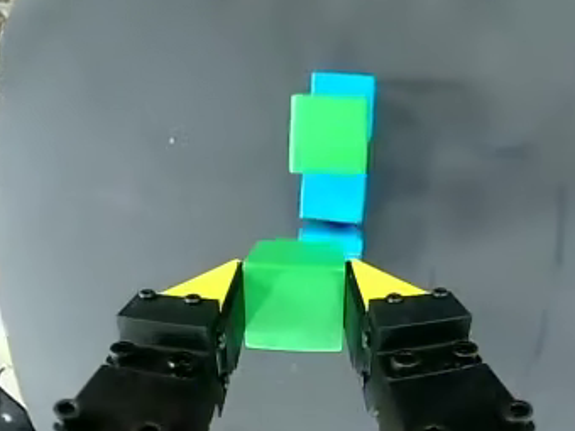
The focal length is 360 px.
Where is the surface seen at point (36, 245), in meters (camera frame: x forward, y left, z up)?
(0.249, 0.210, -0.038)

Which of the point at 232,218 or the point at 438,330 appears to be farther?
the point at 232,218

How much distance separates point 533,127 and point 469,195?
0.185 feet

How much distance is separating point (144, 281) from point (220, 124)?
0.386 ft

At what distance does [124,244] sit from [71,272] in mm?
66

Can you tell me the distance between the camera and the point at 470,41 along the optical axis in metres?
0.165

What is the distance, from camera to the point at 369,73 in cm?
18.0

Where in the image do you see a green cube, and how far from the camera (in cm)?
[293, 311], 10.8 cm

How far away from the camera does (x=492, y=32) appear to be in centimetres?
16.1

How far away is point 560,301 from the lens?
17.6 centimetres

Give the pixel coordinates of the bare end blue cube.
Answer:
(334, 239)

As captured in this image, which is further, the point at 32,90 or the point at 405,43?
the point at 32,90

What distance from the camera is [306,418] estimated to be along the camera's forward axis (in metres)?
0.220

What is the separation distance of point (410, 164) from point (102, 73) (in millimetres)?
211

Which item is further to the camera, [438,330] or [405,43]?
[405,43]

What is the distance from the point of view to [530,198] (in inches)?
6.76

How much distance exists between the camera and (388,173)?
18.6 cm

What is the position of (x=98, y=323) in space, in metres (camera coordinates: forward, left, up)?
(0.243, 0.144, -0.092)

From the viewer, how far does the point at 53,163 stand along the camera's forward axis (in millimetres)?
232
